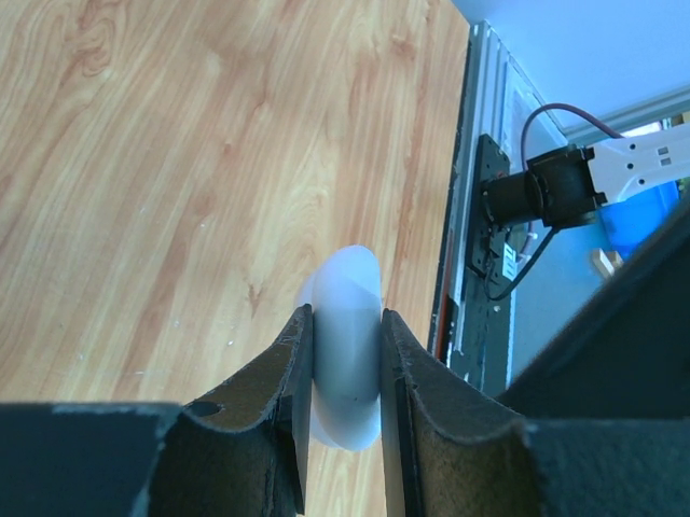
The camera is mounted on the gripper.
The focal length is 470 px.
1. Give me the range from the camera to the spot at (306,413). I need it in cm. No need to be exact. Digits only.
12
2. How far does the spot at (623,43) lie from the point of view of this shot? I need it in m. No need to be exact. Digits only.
0.70
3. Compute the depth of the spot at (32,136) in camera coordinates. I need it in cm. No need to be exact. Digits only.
26
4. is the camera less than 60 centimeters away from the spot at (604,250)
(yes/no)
No
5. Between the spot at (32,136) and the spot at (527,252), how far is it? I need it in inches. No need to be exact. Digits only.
23
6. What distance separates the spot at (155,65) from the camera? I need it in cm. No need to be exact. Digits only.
32
